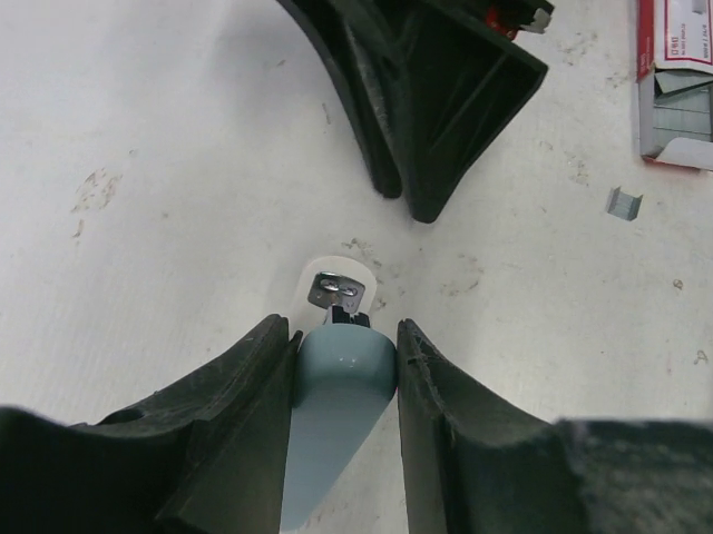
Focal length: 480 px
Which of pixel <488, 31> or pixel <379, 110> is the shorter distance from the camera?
pixel <488, 31>
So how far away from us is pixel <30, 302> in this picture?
230 mm
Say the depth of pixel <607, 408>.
228 mm
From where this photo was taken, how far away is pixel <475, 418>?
73 mm
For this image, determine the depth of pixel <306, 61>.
267 mm
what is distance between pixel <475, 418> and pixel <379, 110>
168 mm
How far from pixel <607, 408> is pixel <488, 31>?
178 mm
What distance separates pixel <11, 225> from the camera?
239 mm
